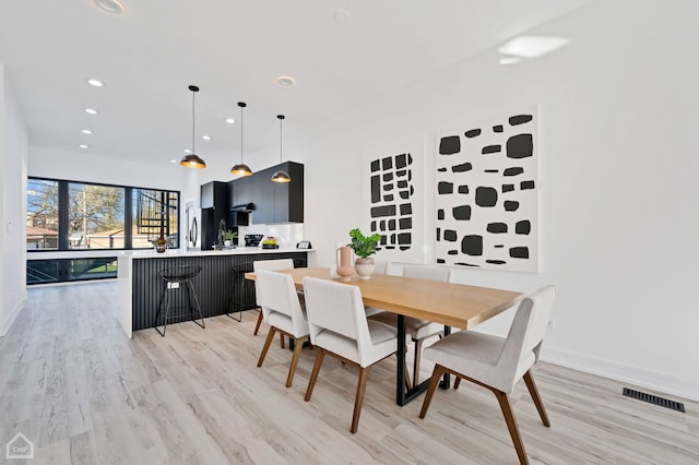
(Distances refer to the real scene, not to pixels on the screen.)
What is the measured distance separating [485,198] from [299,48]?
2.40 meters

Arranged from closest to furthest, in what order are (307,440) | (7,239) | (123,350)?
(307,440), (123,350), (7,239)

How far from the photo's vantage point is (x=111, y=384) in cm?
223

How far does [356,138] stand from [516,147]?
222 cm

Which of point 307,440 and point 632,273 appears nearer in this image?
point 307,440

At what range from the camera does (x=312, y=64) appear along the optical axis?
10.6 feet

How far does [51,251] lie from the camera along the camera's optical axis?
21.0 ft

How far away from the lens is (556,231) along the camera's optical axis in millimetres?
2600

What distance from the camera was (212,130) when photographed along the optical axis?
5.12 metres

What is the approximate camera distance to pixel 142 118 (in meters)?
4.60

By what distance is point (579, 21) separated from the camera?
2475 mm

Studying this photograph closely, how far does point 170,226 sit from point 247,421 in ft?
25.9

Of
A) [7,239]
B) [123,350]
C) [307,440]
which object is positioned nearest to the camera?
[307,440]

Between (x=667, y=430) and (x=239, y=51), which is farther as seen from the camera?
(x=239, y=51)

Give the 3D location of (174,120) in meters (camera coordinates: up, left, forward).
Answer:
(1.78, 2.79, 4.68)

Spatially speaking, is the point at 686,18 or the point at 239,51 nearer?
the point at 686,18

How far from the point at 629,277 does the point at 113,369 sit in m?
4.25

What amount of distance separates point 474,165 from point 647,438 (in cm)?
236

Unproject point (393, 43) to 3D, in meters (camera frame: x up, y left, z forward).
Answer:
(1.86, -0.43, 2.88)

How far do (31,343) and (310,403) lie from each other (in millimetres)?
3194

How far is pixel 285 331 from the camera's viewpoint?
91.4 inches

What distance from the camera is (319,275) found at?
277 centimetres

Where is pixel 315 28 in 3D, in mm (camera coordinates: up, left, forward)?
(1852, 313, 2670)
